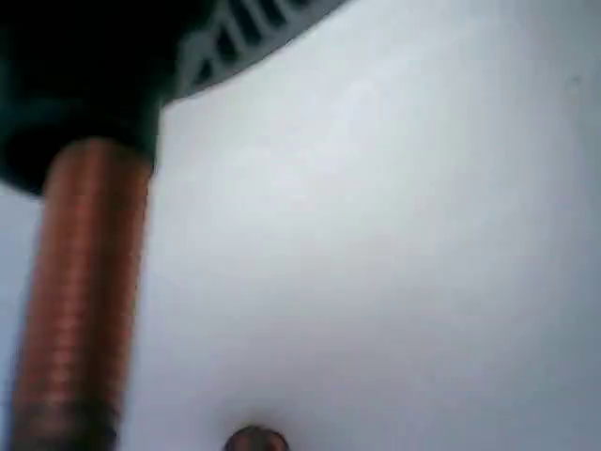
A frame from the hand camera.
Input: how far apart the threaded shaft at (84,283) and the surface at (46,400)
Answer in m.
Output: The distance from the threaded shaft at (84,283) to the surface at (46,400) is 0.021 metres.
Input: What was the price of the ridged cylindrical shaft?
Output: The photo cannot show that.
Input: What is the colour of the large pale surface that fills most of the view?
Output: The surface is a greyish white.
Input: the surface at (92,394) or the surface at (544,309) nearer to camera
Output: For the surface at (92,394) versus the surface at (544,309), closer to the camera is the surface at (92,394).
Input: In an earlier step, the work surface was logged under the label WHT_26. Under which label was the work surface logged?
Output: WHT_26
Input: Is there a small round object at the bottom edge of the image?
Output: Yes, there is.
